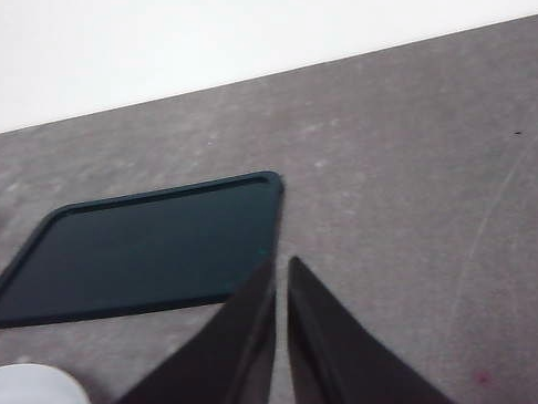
### The black tray seen at <177, 247>: which way does the white plate seen at <12, 387> have to move to get there, right or left?
Right.

### Down or up: in the picture, where is the black tray seen at <177, 247> compared with the white plate seen at <12, 387>?
Up.

